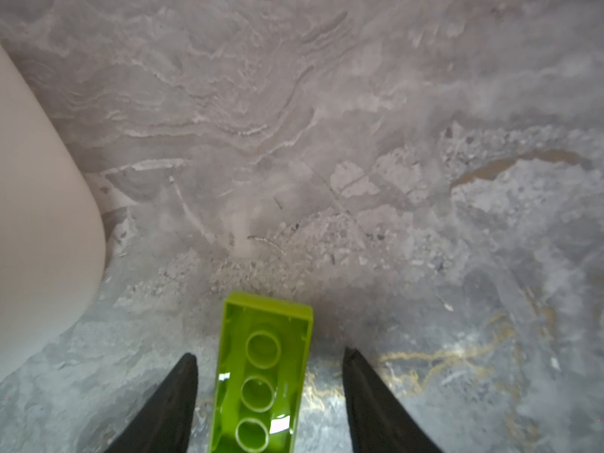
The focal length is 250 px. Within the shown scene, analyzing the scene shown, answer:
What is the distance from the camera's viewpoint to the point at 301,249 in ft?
0.324

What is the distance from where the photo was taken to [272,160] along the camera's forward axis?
0.313 feet

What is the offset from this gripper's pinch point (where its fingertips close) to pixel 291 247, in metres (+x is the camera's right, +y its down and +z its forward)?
(0.010, -0.041, 0.005)

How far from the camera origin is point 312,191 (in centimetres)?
9.6

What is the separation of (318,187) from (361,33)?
51mm

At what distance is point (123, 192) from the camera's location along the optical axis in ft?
0.324

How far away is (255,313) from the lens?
0.088 m

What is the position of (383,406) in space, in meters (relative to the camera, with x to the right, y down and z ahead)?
(0.021, 0.044, 0.071)

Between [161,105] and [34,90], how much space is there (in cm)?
6.2

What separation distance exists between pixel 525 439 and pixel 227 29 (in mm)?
176

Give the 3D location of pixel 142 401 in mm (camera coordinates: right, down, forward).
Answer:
(-74, 76, 109)

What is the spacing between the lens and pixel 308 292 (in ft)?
0.330

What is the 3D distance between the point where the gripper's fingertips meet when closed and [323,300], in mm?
32

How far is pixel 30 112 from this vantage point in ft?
0.268

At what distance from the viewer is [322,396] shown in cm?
10.5

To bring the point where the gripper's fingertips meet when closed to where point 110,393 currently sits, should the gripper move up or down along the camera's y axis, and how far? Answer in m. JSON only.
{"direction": "down", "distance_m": 0.026}

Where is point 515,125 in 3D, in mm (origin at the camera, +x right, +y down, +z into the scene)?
(68, -31, 92)

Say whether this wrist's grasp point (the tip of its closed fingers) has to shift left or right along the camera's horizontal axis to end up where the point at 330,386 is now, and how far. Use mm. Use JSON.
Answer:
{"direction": "right", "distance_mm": 25}

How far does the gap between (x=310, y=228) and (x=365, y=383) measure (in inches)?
1.95

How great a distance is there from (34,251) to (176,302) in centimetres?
5.2

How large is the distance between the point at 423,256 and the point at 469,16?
0.244 feet

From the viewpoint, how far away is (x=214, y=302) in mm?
102
